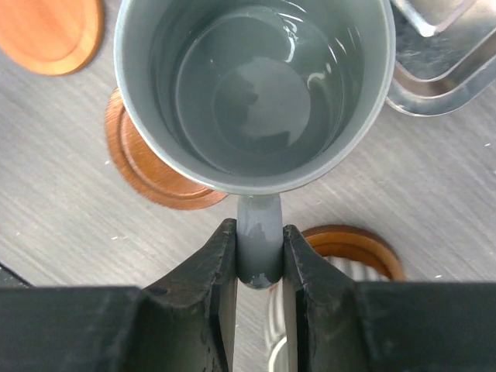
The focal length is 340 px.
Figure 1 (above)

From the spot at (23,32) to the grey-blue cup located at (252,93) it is 19.7 cm.
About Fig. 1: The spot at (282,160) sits 14.6 cm from the camera.
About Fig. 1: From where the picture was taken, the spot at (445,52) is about 19.8 cm away.
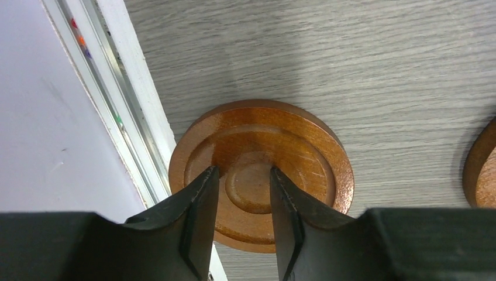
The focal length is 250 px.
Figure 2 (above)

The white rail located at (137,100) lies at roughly 15.0 cm from the camera.
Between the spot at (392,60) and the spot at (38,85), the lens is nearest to the spot at (392,60).
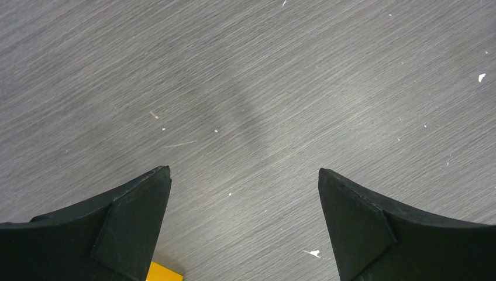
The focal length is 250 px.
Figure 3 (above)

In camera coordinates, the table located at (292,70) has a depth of 27.1 cm.
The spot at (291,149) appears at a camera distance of 28.4 cm.
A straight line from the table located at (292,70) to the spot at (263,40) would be 4.4 cm long.
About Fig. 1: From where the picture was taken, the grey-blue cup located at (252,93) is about 15.0 cm away.
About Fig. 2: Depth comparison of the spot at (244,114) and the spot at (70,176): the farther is the spot at (70,176).
